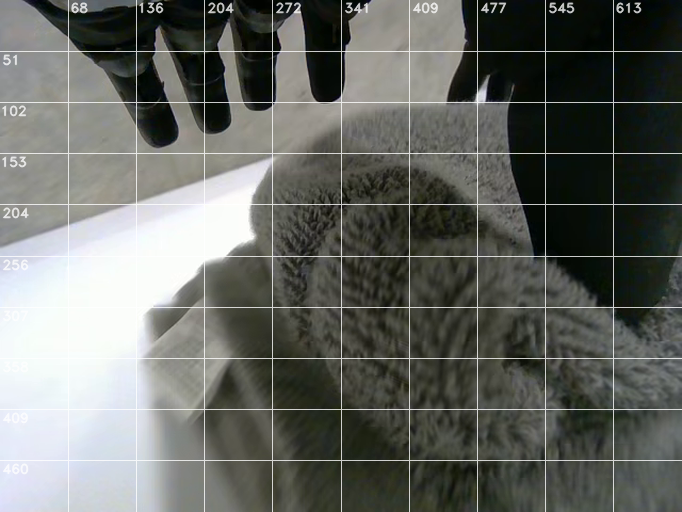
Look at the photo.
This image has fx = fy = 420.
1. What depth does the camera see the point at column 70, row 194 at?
Roughly 0.563 meters.
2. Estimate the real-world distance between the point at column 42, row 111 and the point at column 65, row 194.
Roughly 0.106 meters.
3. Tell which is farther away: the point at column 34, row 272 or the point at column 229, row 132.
The point at column 229, row 132.
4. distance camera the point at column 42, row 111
Roughly 0.522 meters.
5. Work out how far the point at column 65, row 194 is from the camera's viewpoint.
Roughly 0.560 meters.
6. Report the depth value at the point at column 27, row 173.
Roughly 0.533 meters.
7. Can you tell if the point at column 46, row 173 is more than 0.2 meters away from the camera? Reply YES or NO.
YES.
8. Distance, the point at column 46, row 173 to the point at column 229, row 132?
Roughly 0.249 meters.
